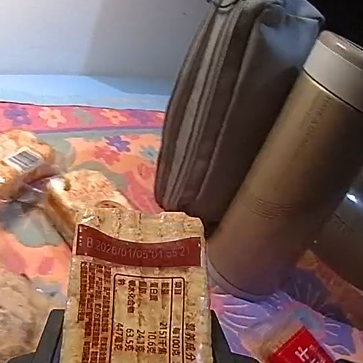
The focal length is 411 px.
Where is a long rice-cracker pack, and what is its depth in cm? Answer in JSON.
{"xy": [139, 333], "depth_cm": 9.3}
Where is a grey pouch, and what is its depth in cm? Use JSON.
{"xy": [230, 99], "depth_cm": 27.1}
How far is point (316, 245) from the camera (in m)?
0.356
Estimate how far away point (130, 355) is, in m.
0.089
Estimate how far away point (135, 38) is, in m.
0.558
